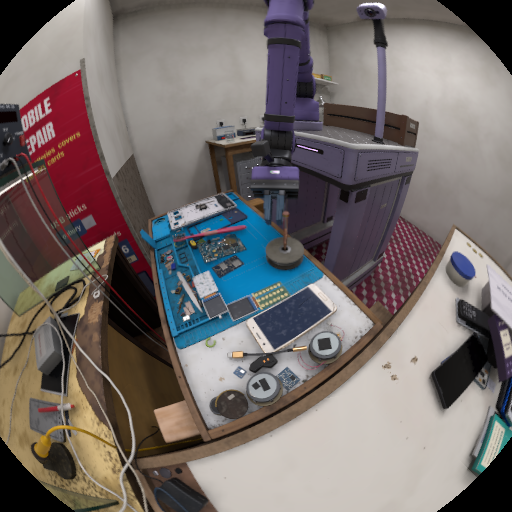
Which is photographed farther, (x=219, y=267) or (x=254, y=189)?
(x=219, y=267)

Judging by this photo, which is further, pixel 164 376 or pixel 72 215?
pixel 72 215

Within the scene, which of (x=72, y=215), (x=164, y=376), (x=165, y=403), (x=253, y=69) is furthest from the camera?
(x=253, y=69)

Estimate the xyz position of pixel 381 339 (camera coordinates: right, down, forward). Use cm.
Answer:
(19.4, 12.9, 22.7)

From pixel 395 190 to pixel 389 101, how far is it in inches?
65.25

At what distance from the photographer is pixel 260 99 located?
1.567 meters

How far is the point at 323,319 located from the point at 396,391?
0.563 ft

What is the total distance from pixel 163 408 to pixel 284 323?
9.40 inches

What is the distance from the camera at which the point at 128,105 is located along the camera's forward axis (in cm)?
102.2

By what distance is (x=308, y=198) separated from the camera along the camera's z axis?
1197mm

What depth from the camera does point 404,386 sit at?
0.168 m

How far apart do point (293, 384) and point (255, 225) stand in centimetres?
37.4

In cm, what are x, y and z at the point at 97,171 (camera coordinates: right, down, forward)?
(-66.4, -35.4, 53.7)

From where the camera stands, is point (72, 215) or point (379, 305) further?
point (72, 215)

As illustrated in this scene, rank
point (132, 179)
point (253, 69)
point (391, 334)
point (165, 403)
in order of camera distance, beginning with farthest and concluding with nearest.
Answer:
point (253, 69)
point (132, 179)
point (165, 403)
point (391, 334)

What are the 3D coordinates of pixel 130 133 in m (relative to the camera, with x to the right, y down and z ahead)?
(-1.151, -1.123, 1.202)

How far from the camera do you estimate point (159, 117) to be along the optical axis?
1.254 metres

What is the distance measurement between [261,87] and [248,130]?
647mm

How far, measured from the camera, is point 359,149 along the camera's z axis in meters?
0.415

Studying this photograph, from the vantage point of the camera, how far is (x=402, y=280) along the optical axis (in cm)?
116.8

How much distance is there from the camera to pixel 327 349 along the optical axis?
0.221 m

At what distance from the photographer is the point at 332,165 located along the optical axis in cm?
49.8

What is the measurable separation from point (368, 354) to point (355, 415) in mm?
92
